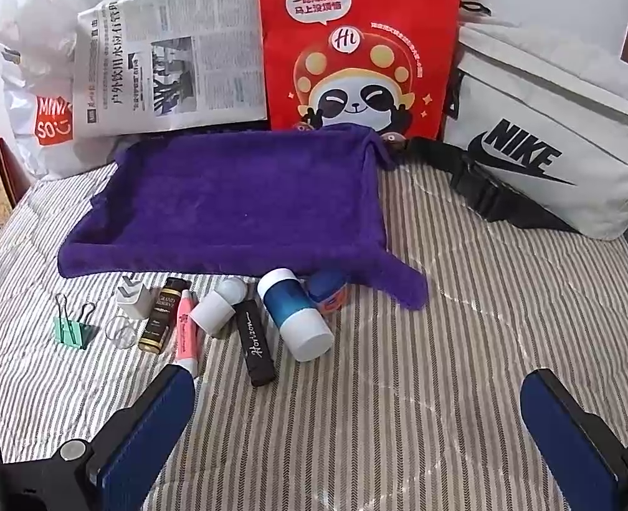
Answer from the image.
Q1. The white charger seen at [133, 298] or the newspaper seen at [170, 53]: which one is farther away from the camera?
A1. the newspaper

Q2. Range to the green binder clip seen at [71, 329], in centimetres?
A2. 31.9 centimetres

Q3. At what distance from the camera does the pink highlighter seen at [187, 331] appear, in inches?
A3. 12.4 inches

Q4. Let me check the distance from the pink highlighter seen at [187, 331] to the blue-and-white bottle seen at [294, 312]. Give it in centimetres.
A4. 10.0 centimetres

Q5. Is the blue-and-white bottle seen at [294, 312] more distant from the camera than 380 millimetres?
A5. no

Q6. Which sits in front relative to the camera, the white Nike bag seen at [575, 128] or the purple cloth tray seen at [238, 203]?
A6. the white Nike bag

